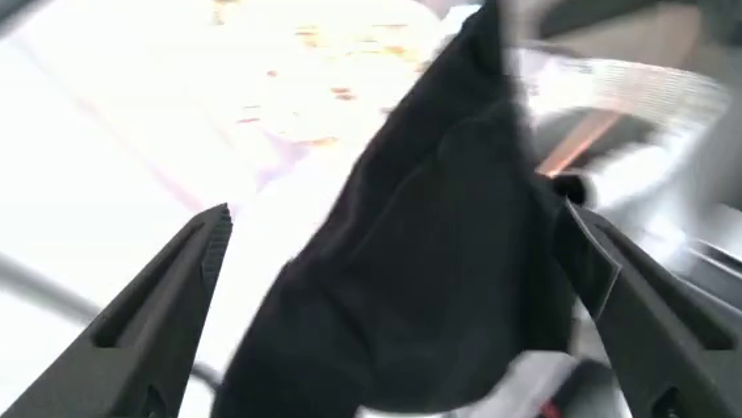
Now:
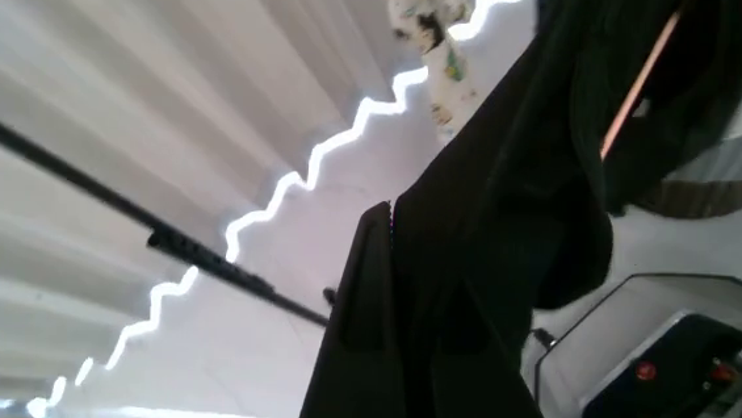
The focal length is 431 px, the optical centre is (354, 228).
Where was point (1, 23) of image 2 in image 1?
out of view
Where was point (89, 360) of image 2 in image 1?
out of view
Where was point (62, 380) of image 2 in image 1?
out of view
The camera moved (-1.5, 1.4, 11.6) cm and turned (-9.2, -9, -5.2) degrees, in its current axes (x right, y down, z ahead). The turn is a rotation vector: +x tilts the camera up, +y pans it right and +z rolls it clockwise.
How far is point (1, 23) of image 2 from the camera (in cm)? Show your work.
Same point in image 1: out of view, so can't triangulate
Estimated depth ≈ 85.9 cm
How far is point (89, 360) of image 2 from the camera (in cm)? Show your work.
Same point in image 1: out of view, so can't triangulate
Estimated depth ≈ 155.8 cm
